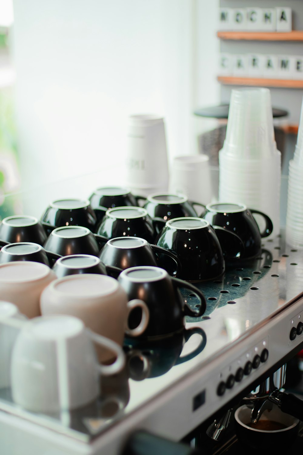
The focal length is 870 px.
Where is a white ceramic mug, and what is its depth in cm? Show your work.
Location: (58, 364)
Edge pixels: (11, 382), (116, 344)
Apparent span = √((116 - 11)² + (382 - 344)²) = 112 px
Real span ≈ 11.2 cm
Distance from the camera = focal length · real span / apparent span = 870 · 11.2 / 112 = 87.0 cm
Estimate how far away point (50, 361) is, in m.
0.868
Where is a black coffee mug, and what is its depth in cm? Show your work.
Location: (159, 299)
Edge pixels: (126, 269), (184, 323)
Apparent span = √((184 - 126)² + (323 - 269)²) = 79 px
Real span ≈ 9.3 cm
Distance from the camera = focal length · real span / apparent span = 870 · 9.3 / 79 = 102.4 cm
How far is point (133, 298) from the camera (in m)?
1.011
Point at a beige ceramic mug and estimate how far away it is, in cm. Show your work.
Location: (95, 306)
Edge pixels: (48, 286), (145, 329)
Apparent span = √((145 - 48)² + (329 - 286)²) = 106 px
Real span ≈ 11.7 cm
Distance from the camera = focal length · real span / apparent span = 870 · 11.7 / 106 = 96.0 cm
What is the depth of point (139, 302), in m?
0.985
